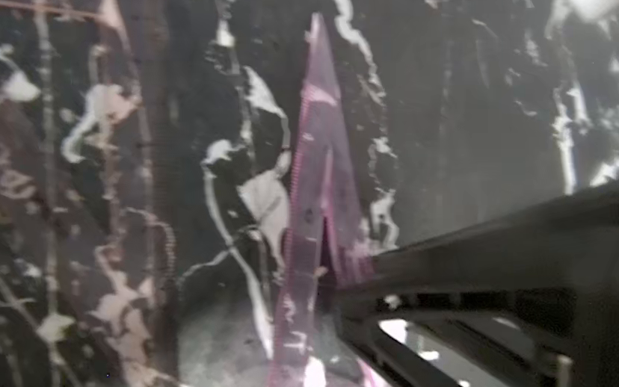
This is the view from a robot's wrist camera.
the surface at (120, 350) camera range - 13 cm
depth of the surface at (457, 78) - 18 cm
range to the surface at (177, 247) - 13 cm
